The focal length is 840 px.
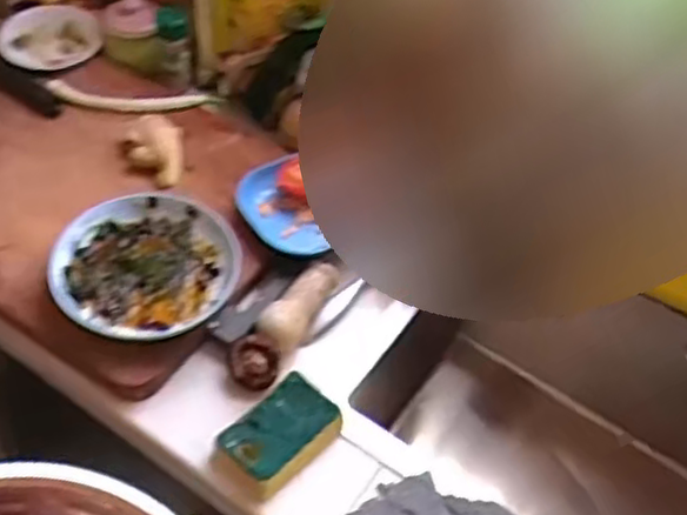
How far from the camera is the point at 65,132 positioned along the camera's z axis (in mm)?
957

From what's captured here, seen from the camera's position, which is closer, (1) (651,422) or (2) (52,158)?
(2) (52,158)

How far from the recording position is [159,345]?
30.68 inches

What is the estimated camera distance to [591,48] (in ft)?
3.349

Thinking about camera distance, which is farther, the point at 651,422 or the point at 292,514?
the point at 651,422

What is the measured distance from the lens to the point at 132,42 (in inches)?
40.69

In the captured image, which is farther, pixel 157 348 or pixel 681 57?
pixel 681 57

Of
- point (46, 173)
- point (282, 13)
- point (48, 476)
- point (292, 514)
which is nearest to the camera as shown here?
point (48, 476)

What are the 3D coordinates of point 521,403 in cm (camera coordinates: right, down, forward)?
(23.5, 19.3, 111.5)

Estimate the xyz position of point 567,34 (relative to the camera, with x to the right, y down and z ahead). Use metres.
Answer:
(0.273, -0.272, 1.033)

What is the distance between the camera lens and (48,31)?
3.411 ft

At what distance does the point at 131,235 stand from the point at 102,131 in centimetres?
17.6

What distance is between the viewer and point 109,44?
1.046 metres

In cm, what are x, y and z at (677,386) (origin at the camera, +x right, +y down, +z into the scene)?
(39.4, 15.2, 100.5)

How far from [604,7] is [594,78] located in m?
0.092

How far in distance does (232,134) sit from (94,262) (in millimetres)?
241

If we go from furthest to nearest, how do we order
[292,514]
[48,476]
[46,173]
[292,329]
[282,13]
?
[282,13], [46,173], [292,329], [292,514], [48,476]

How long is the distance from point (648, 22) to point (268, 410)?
0.597 meters

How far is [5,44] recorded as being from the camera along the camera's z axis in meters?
1.014

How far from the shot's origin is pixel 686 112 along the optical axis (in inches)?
38.42

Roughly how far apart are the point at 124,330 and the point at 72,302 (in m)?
0.057

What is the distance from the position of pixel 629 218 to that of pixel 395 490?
0.532 metres

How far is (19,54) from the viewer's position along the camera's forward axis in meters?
1.016
